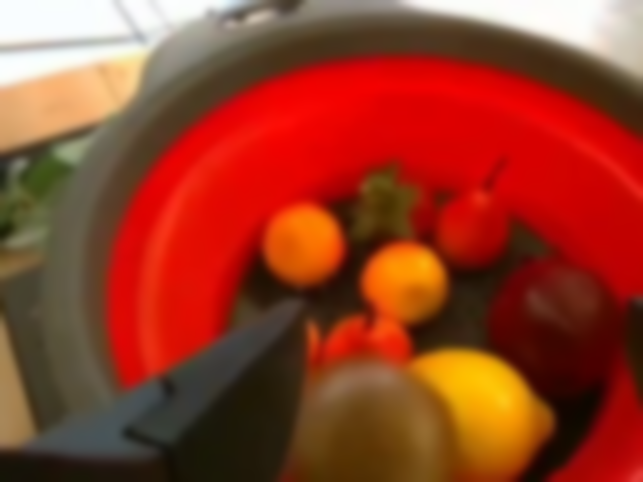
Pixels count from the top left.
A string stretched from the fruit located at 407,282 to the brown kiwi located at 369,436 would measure 7.4 centimetres.
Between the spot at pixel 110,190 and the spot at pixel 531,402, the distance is 13.4 centimetres.
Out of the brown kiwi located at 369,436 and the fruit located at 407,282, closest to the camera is the brown kiwi.
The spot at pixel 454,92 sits 22.3 centimetres from the camera.
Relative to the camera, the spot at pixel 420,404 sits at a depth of 14.9 centimetres.
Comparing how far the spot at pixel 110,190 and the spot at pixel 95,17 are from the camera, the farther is the spot at pixel 95,17.
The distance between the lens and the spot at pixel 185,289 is 19.5 centimetres.
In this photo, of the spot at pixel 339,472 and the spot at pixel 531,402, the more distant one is the spot at pixel 531,402.
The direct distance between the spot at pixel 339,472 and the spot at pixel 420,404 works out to 2.6 centimetres.
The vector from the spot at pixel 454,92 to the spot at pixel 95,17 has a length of 227.3 centimetres.
